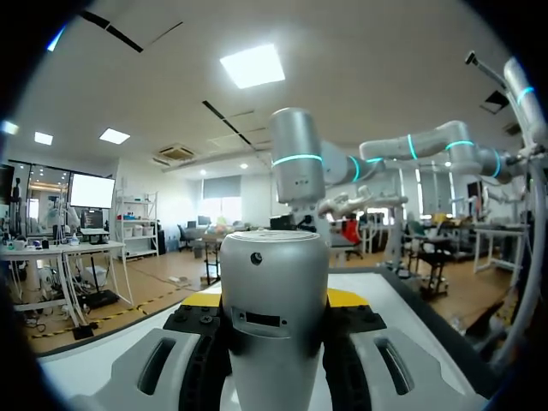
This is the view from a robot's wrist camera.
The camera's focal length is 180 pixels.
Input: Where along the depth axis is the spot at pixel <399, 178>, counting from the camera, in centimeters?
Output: Around 408.7 centimeters.
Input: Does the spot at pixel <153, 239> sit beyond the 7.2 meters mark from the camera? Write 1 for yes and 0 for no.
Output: 0
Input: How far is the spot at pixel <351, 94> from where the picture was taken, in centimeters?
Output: Around 197.8 centimeters.
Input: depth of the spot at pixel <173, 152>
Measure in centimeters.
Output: Around 369.4 centimeters.
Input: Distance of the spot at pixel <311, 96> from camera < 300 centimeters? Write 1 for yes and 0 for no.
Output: 1
